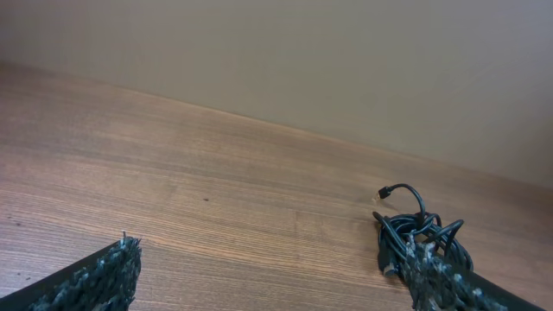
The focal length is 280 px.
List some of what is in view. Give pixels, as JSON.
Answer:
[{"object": "cables", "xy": [406, 226]}]

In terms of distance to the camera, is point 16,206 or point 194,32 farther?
point 194,32

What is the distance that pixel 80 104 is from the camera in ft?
1.58

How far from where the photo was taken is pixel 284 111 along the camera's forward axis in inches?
24.19

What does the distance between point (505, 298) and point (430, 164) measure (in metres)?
0.67

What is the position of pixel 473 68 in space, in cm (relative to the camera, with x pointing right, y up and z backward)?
(40.1, 17.9, -56.5)

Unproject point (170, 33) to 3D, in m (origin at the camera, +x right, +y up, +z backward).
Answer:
(-0.204, 0.237, -0.535)

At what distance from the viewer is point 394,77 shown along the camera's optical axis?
576mm

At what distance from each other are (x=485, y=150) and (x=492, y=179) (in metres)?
0.07

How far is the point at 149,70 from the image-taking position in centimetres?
57.1

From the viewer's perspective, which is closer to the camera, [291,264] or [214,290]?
[214,290]

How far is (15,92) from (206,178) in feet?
1.22

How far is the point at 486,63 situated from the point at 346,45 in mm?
289

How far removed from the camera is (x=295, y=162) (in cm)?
50.0

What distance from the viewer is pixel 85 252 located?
25.8 centimetres

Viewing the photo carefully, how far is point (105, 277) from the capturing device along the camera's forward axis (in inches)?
3.00

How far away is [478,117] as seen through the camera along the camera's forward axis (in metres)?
0.62

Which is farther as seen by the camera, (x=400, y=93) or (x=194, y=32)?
(x=400, y=93)
